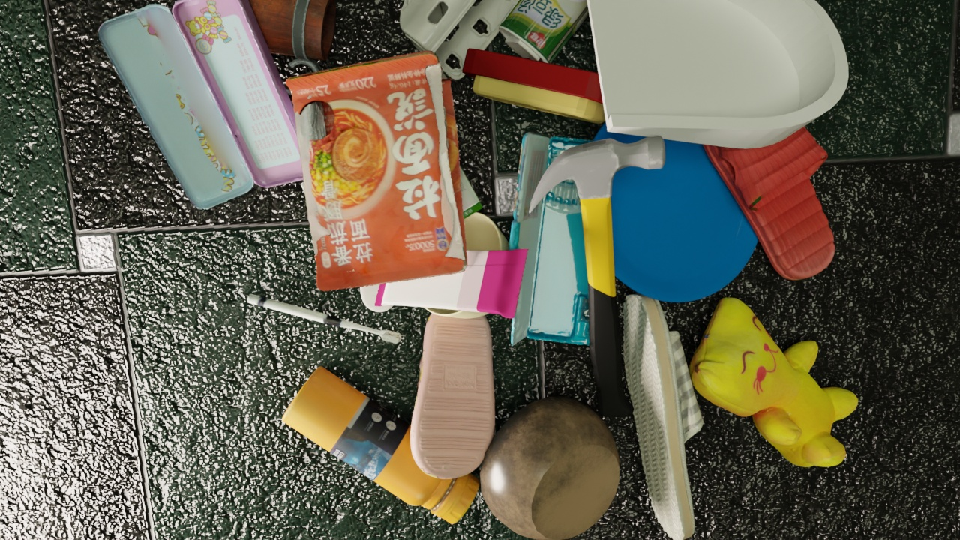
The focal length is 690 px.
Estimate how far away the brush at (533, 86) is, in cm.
70.3
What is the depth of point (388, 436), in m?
0.768
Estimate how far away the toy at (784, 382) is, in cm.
76.4
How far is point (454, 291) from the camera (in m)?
0.708
